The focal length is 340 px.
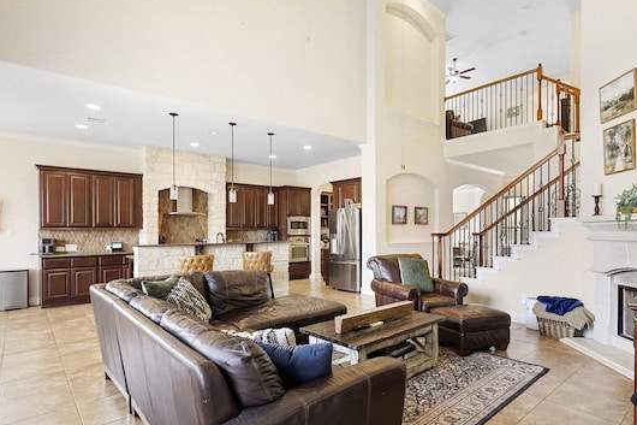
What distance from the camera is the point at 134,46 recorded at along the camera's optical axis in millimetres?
4324

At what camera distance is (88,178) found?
22.0 ft

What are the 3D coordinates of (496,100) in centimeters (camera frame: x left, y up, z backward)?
(-541, 336, -1053)

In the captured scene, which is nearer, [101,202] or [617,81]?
[617,81]

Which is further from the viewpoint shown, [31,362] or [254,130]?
[254,130]

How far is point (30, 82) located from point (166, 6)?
183 cm

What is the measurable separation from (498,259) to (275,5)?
518 cm

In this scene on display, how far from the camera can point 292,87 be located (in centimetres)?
569

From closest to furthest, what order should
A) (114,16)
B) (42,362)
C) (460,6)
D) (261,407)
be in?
(261,407) → (42,362) → (114,16) → (460,6)

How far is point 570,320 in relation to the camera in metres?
3.95

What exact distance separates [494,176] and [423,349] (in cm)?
792

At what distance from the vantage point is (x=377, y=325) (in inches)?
114

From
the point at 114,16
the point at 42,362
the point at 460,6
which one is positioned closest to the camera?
the point at 42,362

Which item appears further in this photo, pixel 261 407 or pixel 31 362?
pixel 31 362

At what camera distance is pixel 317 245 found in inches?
382

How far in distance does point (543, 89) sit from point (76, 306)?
12127 mm

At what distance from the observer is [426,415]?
2352mm

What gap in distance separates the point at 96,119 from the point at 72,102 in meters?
0.75

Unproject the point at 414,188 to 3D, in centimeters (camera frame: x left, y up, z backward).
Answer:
(-207, 50, -744)

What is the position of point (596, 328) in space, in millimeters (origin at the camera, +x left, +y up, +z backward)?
(-3210, -1335, -3856)

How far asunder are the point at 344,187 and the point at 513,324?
4.82 meters

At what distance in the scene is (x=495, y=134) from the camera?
694 centimetres

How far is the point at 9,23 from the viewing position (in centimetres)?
367
